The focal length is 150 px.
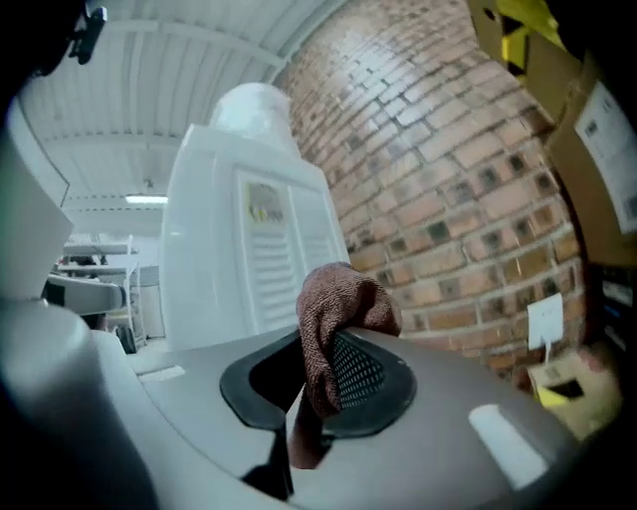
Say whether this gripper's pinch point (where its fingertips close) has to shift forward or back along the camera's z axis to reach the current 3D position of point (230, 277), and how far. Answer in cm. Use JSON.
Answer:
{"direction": "forward", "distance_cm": 3.2}

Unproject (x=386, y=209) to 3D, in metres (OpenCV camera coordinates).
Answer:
(0.171, -0.106, 0.367)

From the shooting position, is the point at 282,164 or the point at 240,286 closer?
the point at 240,286

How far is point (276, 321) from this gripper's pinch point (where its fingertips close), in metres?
0.070

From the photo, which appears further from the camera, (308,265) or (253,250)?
(308,265)

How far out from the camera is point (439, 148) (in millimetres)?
254

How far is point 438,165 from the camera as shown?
0.863ft

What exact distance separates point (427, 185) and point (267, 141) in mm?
378

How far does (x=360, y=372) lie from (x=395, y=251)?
338 millimetres

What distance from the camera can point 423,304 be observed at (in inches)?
11.88

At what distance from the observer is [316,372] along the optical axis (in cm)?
8.4

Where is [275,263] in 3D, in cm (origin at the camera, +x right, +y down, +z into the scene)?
(-5.6, 1.6, 18.0)

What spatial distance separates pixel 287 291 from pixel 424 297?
313 mm

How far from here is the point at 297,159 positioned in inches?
10.85

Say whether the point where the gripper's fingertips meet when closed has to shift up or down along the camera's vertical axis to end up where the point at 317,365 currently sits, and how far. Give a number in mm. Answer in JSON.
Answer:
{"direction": "down", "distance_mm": 23}

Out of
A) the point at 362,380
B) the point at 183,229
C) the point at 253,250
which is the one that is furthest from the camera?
the point at 253,250

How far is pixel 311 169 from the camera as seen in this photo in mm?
297

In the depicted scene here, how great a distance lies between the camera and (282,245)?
0.195 metres

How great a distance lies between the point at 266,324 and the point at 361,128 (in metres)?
0.566

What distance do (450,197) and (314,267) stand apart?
1.055 ft

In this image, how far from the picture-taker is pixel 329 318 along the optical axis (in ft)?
0.302

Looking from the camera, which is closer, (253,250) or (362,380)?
(362,380)

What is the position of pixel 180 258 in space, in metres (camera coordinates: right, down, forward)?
(-0.130, 0.008, 0.109)

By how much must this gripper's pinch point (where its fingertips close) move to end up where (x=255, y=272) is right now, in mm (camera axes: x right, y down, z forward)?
(-66, -28, 52)

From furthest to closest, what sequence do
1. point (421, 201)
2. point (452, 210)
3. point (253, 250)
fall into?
1. point (421, 201)
2. point (452, 210)
3. point (253, 250)

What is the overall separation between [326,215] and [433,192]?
250 millimetres

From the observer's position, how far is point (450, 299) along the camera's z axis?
0.258 meters
